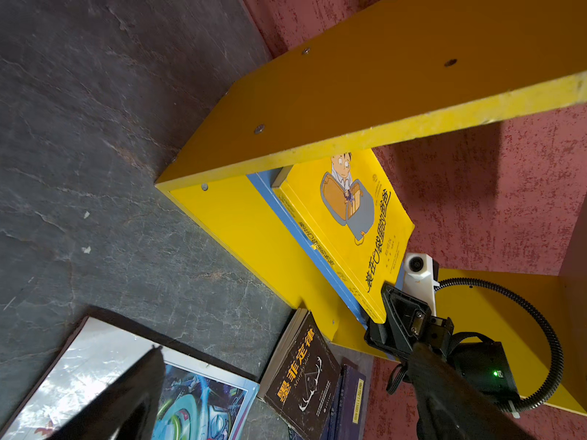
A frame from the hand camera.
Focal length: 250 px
Operator: How much do the fingers need to go left or right to get in line with the cover seen at (206, 402), in mm?
Robot: left 98
Operator: Find the gripper displacement, left-right and up-down in the camera view, that aligns it with the black book seen at (301, 376). Give it in mm.
Robot: right 28, down 346
Operator: Looking at the image, how far left or right of the fingertips is the yellow cartoon-cover book seen at (335, 193), in mm?
Robot: right 51
Operator: image from the wrist: is it up or down to get on the cover seen at (206, 402)
Robot: down
